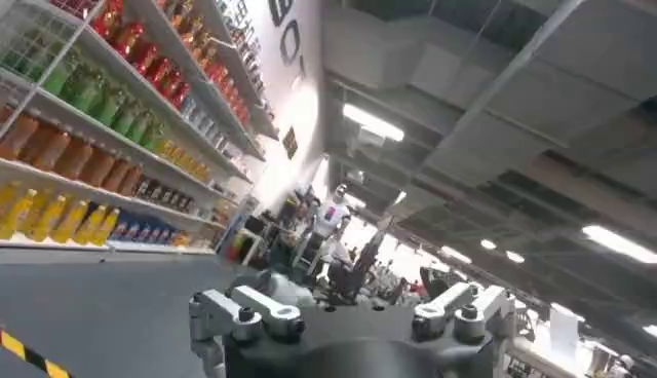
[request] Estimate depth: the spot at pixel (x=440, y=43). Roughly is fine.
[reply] 392cm
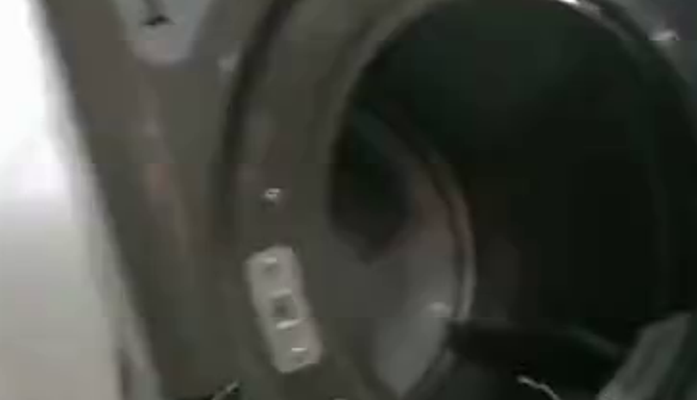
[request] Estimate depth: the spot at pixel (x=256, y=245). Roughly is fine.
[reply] 44cm
